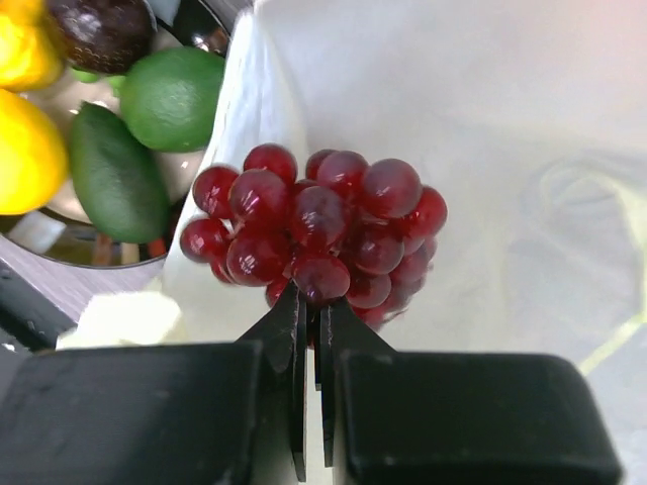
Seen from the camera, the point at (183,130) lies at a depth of 252 mm.
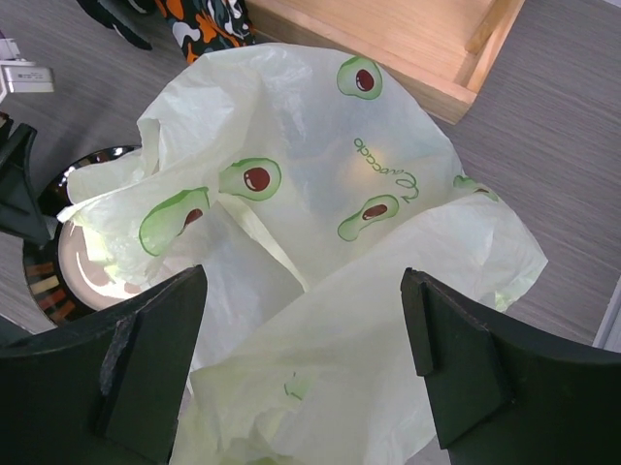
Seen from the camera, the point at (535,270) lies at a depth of 335 mm.
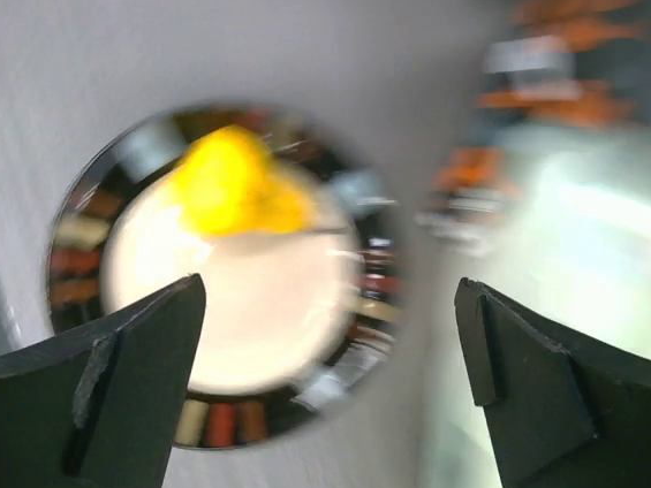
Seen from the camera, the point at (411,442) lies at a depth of 361 mm.
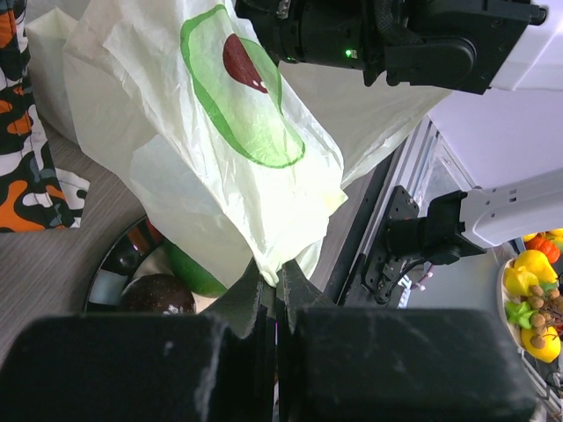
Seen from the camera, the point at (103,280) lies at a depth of 283 mm.
